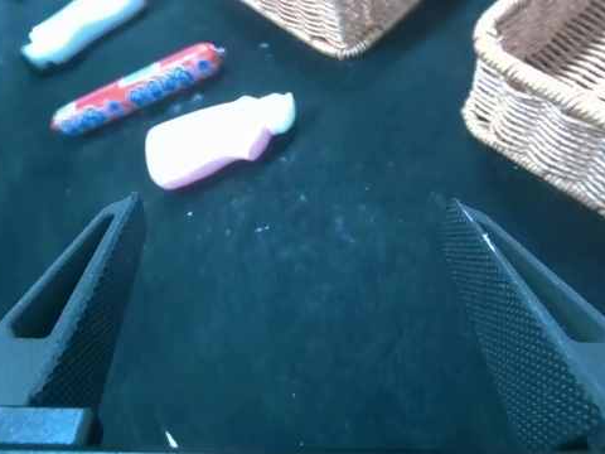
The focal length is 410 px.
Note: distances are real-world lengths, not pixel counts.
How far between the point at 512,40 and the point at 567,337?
217mm

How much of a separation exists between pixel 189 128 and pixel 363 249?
160mm

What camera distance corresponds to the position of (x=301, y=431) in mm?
229

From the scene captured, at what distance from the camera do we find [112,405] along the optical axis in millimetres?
260

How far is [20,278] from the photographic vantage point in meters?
0.322

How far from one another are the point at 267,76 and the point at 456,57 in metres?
0.145

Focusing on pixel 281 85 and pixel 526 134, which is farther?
pixel 281 85

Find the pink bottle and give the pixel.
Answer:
(208, 136)

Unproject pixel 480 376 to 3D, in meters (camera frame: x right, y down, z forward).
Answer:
(0.092, 0.078, 0.221)

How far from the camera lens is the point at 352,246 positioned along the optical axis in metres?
0.266

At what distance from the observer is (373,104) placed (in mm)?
306

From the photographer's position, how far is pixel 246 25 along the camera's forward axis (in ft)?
1.239

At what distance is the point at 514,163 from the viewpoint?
0.858 feet

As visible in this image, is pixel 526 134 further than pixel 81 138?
No

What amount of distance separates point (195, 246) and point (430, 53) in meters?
0.223

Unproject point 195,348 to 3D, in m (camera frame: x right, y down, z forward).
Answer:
(-0.070, 0.080, 0.263)

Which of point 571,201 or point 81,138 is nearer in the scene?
point 571,201

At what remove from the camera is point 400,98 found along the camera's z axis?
11.89 inches
